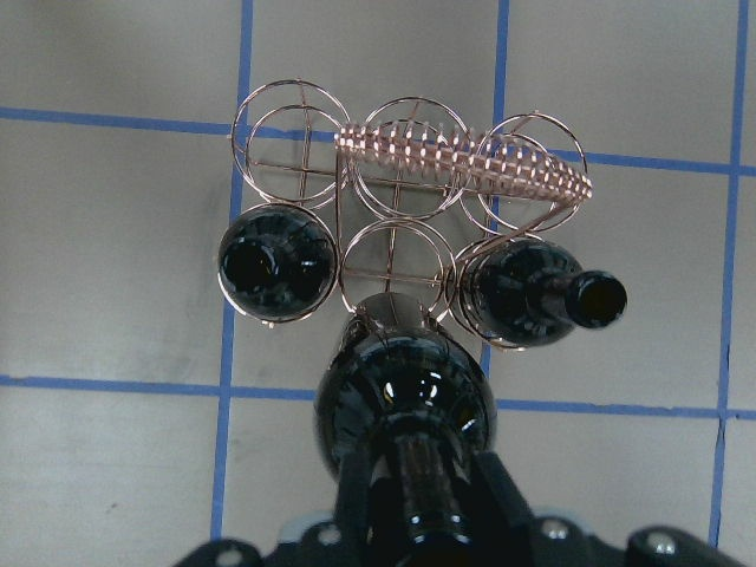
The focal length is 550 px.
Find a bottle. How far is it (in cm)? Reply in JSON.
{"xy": [277, 254], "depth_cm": 26.9}
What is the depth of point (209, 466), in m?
0.498
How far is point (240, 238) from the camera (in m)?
0.324
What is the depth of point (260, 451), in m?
0.501
